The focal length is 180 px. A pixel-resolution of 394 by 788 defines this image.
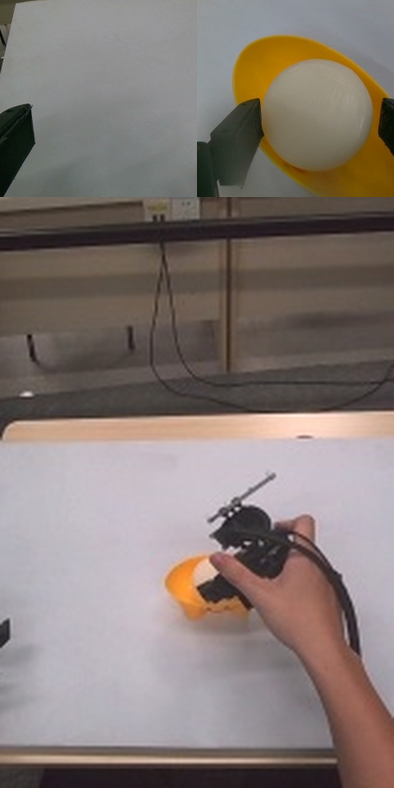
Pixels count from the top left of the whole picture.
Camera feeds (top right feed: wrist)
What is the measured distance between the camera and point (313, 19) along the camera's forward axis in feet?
0.604

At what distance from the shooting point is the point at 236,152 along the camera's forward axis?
68 millimetres

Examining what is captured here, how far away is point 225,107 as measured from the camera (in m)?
0.181

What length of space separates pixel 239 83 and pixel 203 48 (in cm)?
11.6

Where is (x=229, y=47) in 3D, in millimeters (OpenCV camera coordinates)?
(-71, -54, 196)

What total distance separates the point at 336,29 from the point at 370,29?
32 mm

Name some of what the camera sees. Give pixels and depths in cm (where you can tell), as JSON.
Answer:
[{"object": "smooth white ball", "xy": [317, 82]}, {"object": "bowl", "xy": [254, 61], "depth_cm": 13.5}]

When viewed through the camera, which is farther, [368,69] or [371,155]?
[368,69]

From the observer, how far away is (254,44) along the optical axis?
131 mm

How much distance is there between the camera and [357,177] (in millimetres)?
90

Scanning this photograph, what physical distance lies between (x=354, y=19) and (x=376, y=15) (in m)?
0.021

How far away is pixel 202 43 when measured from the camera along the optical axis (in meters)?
0.204

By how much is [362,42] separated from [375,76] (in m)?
0.037

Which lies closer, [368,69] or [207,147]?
[207,147]

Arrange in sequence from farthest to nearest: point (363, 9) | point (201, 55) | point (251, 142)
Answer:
point (201, 55)
point (363, 9)
point (251, 142)

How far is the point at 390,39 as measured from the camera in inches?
6.44

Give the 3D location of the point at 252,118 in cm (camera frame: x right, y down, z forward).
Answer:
(-2.0, 0.9, 8.3)

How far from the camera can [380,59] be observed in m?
0.161
